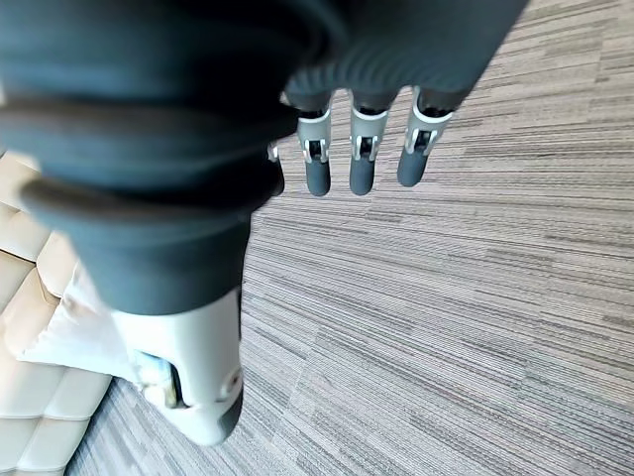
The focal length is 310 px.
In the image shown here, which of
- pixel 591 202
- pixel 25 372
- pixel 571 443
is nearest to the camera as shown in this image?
pixel 571 443

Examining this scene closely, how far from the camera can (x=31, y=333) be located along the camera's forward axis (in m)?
0.976

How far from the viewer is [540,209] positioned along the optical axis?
1.882ft

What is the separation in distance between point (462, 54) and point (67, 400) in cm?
148.2

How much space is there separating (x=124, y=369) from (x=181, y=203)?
1258mm

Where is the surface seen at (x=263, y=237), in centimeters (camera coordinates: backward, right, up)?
(-101.8, -12.8, 5.1)

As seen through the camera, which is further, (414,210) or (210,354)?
(414,210)

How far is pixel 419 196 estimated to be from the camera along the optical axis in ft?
2.418

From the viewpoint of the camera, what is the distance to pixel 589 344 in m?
0.459

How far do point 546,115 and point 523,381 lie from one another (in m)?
0.520

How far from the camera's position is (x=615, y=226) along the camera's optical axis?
1.635 feet

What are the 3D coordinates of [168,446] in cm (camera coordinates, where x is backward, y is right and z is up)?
(-89.1, -37.8, -55.0)

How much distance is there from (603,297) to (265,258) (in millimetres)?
758

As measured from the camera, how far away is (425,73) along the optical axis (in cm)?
7.7

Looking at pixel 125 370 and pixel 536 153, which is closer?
pixel 536 153

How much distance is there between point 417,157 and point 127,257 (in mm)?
140

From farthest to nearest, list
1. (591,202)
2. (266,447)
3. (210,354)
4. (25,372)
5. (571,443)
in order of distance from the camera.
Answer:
(25,372), (266,447), (591,202), (571,443), (210,354)

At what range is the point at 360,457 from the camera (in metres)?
0.589

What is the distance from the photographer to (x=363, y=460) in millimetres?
585

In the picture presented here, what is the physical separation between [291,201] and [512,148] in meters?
0.593

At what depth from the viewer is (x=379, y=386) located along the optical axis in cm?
62.1

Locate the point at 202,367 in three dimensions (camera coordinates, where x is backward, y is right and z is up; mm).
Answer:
(-68, -22, -25)

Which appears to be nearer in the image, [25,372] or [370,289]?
[370,289]
